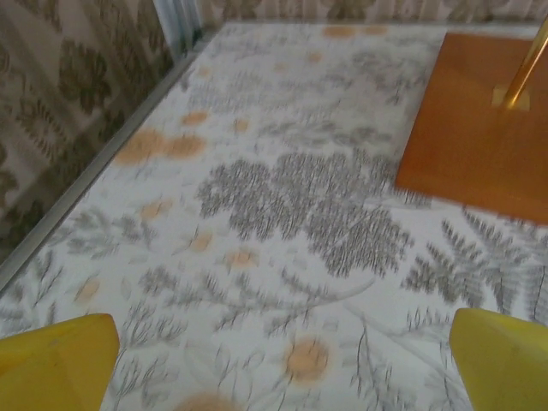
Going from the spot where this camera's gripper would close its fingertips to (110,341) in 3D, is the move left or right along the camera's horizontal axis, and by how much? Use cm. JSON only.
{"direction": "left", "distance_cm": 4.8}

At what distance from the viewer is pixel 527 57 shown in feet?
0.741

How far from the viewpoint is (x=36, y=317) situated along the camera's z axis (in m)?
0.183

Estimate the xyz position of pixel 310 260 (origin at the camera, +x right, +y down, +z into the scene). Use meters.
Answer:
(0.019, 0.031, 0.192)

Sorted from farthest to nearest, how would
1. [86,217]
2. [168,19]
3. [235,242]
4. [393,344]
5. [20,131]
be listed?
[168,19] → [20,131] → [86,217] → [235,242] → [393,344]

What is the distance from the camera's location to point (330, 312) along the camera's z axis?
17.1 centimetres

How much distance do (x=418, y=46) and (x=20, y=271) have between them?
1.303 feet

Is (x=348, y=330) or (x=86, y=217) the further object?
(x=86, y=217)

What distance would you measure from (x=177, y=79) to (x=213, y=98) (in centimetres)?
6.3

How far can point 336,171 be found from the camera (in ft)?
0.778

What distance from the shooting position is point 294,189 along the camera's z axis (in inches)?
9.03

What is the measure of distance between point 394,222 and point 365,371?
0.090 m

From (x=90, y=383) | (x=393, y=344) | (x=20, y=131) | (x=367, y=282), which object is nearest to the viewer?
(x=90, y=383)

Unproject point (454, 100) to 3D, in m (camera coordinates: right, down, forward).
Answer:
(0.134, -0.079, 0.249)

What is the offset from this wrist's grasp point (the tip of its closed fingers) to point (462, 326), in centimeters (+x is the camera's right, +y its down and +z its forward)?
(4.8, -0.2, -0.6)

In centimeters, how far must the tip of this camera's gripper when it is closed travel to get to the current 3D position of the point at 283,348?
7.6

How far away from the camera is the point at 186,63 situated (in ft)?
1.232

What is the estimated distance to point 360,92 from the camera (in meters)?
0.300

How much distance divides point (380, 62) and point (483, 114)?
13.2cm

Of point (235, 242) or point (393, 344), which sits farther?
point (235, 242)

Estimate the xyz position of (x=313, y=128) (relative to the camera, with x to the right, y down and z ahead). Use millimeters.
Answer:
(30, -63, 272)

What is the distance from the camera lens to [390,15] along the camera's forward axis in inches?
15.79

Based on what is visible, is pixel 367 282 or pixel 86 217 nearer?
pixel 367 282

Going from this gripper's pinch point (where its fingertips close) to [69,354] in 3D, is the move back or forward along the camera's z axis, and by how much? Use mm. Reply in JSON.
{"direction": "back", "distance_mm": 18}

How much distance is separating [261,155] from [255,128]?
0.035 metres

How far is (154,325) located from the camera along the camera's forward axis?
6.87 inches

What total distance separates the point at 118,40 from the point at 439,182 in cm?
35.3
